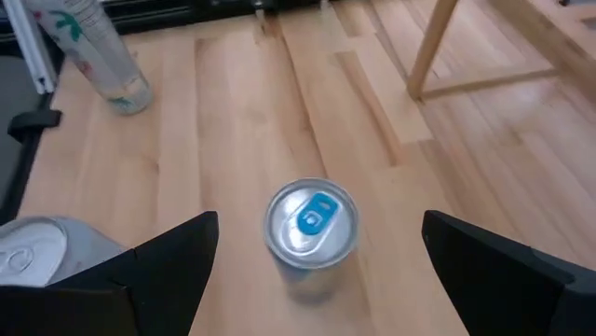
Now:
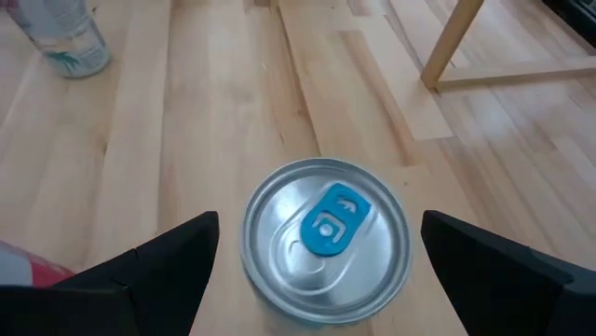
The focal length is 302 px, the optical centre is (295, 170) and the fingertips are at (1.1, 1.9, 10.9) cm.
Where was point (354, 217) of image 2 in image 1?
[328, 212]
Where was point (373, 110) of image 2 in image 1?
[366, 121]
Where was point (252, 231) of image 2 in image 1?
[270, 222]
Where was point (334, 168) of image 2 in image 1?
[318, 183]
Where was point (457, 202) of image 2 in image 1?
[435, 193]
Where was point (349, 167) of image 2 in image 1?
[326, 183]
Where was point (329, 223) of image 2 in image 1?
[313, 216]
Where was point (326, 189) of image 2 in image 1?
[312, 196]
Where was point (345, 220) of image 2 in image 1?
[322, 214]
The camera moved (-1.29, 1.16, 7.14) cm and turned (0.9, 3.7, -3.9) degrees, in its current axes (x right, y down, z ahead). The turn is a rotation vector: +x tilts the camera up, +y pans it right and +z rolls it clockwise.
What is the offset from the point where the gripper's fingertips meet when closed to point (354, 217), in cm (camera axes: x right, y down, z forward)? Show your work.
Same point in image 1: (328, 212)
Lens distortion: small
Without the rotation = (328, 212) rotated by (-0.9, -3.7, 3.9) degrees = (305, 218)
Shift in x = 305 - 354 = -49 px
Pixels from centre = 305 - 295 = 10 px
Depth = (focal length * move right - pixels from centre * move ahead) / shift = (302 * (-1.29) - 10 * 7.14) / (-49) = (-389.58 - 71.4) / (-49) = -460.98 / (-49) = 9.4 cm
Right of the camera = (x - centre x) * depth / focal length = (354 - 295) * 9.4 / 302 = 1.8 cm
Down from the camera = (y - centre y) * depth / focal length = (217 - 170) * 9.4 / 302 = 1.5 cm
Offset = (right, down, depth) - fingertips = (1.8, 1.5, 9.4) - (1.1, 1.9, 10.9) = (0.7, -0.4, -1.5) cm
Between the fingers? yes
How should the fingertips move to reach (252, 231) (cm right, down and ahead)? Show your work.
Same point in image 1: (270, 222)
Lens distortion: small
Without the rotation = (270, 222) rotated by (-0.9, -3.7, 3.9) degrees = (246, 225)
Shift in x = 246 - 252 = -6 px, too small to triangulate
Estimated depth ~ 9.0 cm
Right of the camera = (x - centre x) * depth / focal length = (252 - 295) * 9.0 / 302 = -1.3 cm
Down from the camera = (y - centre y) * depth / focal length = (231 - 170) * 9.0 / 302 = 1.8 cm
Offset = (right, down, depth) - fingertips = (-1.3, 1.8, 9.0) - (1.1, 1.9, 10.9) = (-2.4, -0.1, -1.9) cm
Between the fingers? maybe
